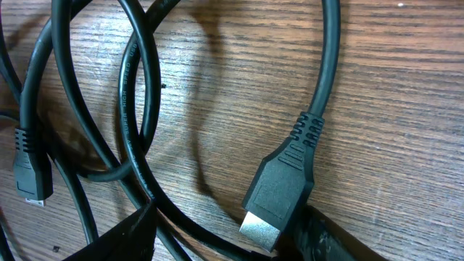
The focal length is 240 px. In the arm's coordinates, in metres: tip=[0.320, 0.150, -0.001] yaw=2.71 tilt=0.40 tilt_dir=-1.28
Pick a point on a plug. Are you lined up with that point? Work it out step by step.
Plug: at (283, 183)
Where the gripper would land: (237, 202)
Offset right in the picture ≈ 0.020 m
Offset up in the picture ≈ 0.016 m
Picture right, in the arm's axes = (cos(yaw), sin(yaw)) = (cos(2.71), sin(2.71)) = (-0.908, 0.418)
Picture up, in the arm's axes = (-sin(yaw), cos(yaw)) = (-0.418, -0.908)
Move = offset right × picture right + offset up × picture up = 0.020 × (-0.908, 0.418) + 0.016 × (-0.418, -0.908) = (-0.025, -0.006) m
New position = tip + move = (0.320, 0.150) + (-0.025, -0.006) = (0.295, 0.144) m
Length of the move = √((-0.025)² + (-0.006)²) = 0.026 m
Lined up (within 0.02 m)? 0.026 ≥ 0.02, so no
